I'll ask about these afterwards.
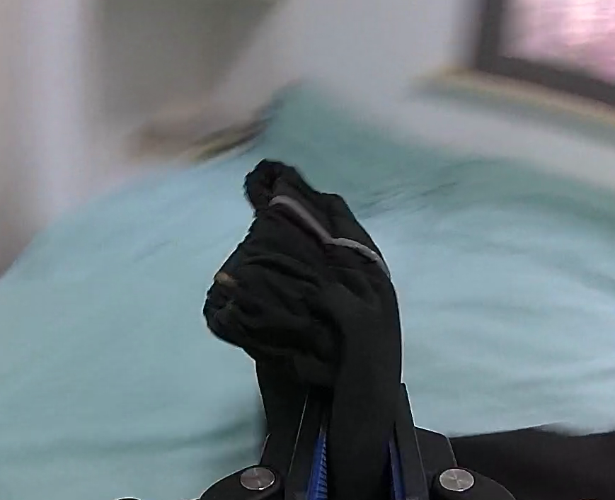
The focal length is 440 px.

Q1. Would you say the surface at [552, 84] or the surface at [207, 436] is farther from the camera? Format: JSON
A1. {"value": "surface at [552, 84]"}

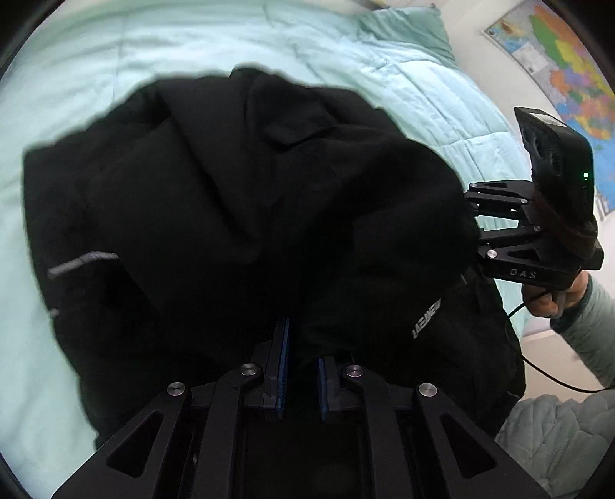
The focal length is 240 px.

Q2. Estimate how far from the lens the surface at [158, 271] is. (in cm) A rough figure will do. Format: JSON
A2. {"value_cm": 9}

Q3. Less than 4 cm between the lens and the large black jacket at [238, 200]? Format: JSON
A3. {"value": false}

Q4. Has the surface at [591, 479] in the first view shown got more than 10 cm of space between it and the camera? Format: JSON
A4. {"value": true}

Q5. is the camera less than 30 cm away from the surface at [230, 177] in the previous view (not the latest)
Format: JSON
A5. {"value": false}

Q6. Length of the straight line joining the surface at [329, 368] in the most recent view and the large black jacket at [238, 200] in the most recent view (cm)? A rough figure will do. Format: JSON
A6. {"value_cm": 8}

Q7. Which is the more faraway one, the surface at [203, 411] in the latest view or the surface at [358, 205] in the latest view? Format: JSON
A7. {"value": "surface at [358, 205] in the latest view"}

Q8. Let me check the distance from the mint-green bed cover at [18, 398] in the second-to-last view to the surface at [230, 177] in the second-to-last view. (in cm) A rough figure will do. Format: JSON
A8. {"value_cm": 55}

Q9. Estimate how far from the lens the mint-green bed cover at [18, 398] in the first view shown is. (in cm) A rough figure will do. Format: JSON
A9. {"value_cm": 31}

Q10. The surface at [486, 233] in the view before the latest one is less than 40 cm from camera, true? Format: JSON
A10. {"value": false}

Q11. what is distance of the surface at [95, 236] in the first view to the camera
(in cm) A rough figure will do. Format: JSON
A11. {"value_cm": 54}

